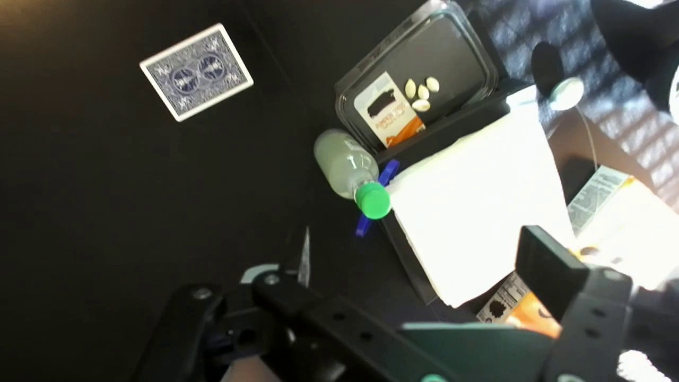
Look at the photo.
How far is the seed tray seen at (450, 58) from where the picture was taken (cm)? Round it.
43 cm
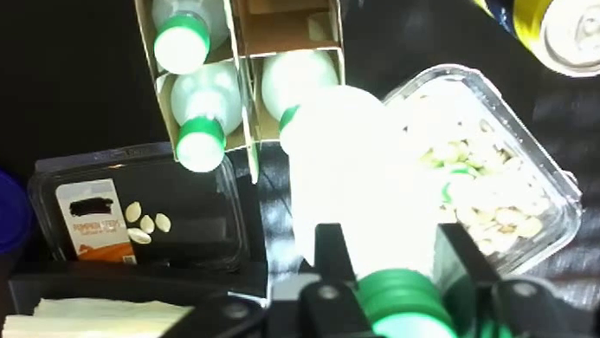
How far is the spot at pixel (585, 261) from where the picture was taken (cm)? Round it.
58 cm
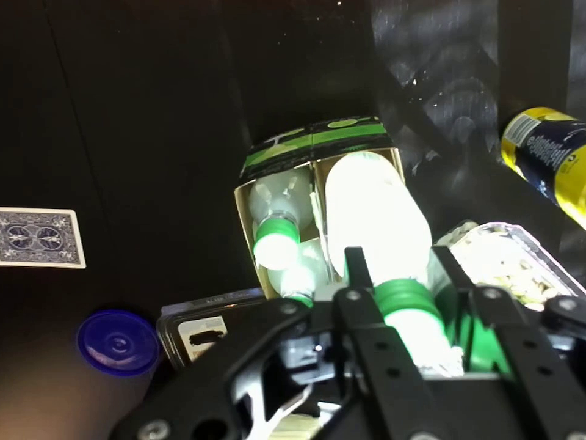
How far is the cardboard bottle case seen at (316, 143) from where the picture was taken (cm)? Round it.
33 cm
